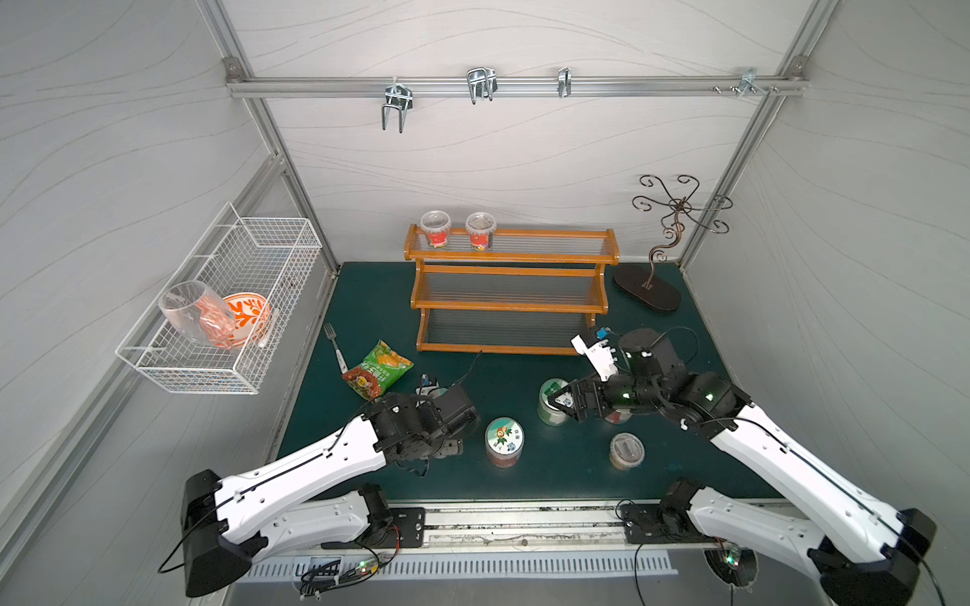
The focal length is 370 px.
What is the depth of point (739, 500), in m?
0.604
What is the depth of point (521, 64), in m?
0.818
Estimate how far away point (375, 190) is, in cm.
107.6
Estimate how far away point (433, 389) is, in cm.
66.7
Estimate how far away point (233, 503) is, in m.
0.410
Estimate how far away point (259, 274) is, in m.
0.776
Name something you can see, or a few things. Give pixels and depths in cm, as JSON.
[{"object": "aluminium top rail", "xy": [235, 86], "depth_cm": 79.9}, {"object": "metal hook", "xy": [749, 77], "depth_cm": 78.8}, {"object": "orange patterned bowl", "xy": [251, 312], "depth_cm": 69.0}, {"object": "metal single hook", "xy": [564, 85], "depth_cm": 80.4}, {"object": "white handled fork", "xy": [331, 333], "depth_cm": 106.4}, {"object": "white wire basket", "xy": [219, 323], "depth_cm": 56.4}]
